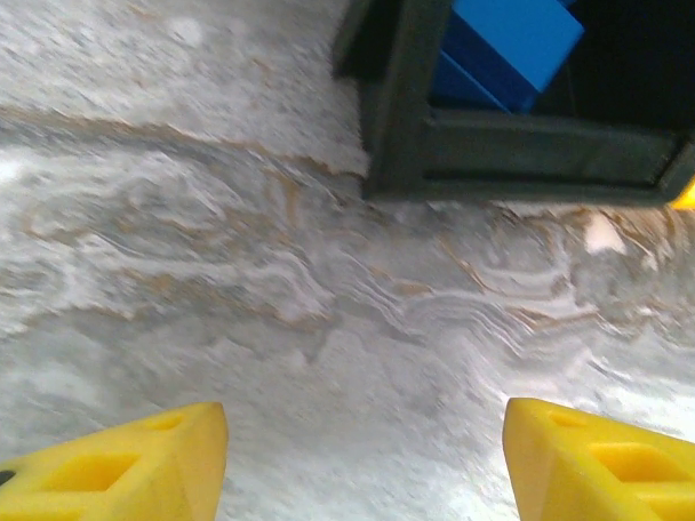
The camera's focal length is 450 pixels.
So which is further, the point at column 157, row 453 or the point at column 197, row 39?

the point at column 197, row 39

I want to know how far the point at column 224, row 318 is from the point at column 328, row 283. (in meters)

approximately 0.035 m

Estimate the distance between the camera and the point at column 224, row 318. (in meters)

approximately 0.138 m

What is the distance between the camera and the point at column 449, row 143, in meters?

approximately 0.124 m

At what distance from the camera does the point at column 368, row 247 appear, in meters?

approximately 0.156 m

What depth would a depth sensor at the camera report for the point at column 332, row 32, in meters?

approximately 0.166 m

How far off is the point at column 157, row 453 from the point at column 368, row 247, in meters?

approximately 0.100 m

The point at column 328, row 283: less than 0.2 m from camera? Answer yes or no.

yes

